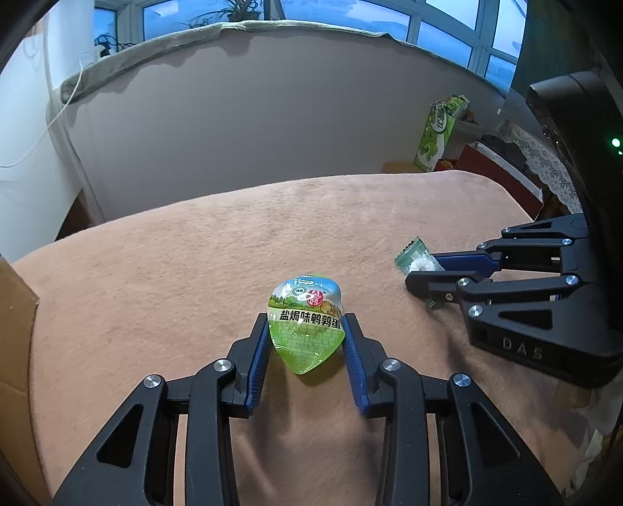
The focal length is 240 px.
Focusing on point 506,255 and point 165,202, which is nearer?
point 506,255

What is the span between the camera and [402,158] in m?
0.760

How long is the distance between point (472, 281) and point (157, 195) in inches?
28.14

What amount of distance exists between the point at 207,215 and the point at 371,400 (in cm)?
17.5

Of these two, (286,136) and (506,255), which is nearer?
(506,255)

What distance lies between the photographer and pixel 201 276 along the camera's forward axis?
0.148 metres

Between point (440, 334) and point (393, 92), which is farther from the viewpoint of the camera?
point (393, 92)

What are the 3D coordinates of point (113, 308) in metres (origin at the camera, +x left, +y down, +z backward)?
(0.134, 0.034, -0.124)

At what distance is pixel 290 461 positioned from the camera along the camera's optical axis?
0.282ft

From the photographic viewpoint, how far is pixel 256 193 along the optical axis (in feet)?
0.668

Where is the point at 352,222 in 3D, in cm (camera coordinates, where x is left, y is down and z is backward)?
(-3.7, -3.0, -18.9)

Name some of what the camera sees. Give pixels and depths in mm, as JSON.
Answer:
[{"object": "green carton", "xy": [437, 134], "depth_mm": 634}, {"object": "peach cloth", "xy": [194, 272], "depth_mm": 149}, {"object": "egg pouch", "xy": [307, 327], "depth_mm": 103}]

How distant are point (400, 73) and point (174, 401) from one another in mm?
782

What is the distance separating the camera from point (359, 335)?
0.098 metres

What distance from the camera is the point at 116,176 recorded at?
46.8cm

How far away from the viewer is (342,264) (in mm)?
163

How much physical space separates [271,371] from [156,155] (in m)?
0.607

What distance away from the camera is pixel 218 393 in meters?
0.063
